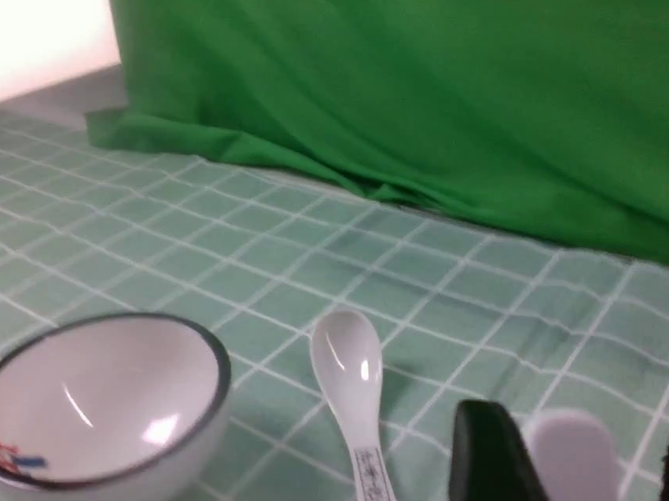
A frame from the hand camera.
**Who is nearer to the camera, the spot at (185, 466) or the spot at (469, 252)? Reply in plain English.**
I'd say the spot at (185, 466).

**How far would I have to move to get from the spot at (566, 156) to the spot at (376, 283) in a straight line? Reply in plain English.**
Looks like 15.1 centimetres.

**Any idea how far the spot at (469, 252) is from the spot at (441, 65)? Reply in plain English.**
It comes to 13.1 centimetres.

